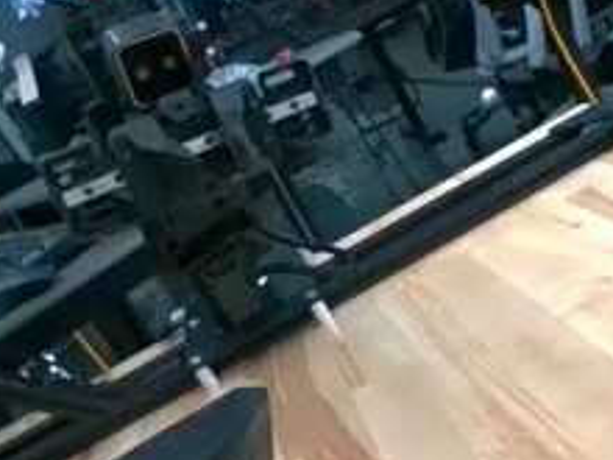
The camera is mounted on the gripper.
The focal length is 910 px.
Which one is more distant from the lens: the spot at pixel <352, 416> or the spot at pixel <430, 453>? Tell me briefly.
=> The spot at pixel <352, 416> is further away.
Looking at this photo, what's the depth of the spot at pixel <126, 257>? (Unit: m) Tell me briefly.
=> Approximately 1.203 meters.
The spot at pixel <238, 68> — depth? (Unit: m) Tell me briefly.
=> 0.630 meters from the camera.
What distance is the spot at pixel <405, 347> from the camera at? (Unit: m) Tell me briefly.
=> I'd estimate 0.616 meters.
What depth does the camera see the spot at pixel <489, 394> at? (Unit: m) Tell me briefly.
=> The spot at pixel <489, 394> sits about 0.501 meters away.
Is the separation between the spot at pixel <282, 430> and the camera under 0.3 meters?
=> Nope.
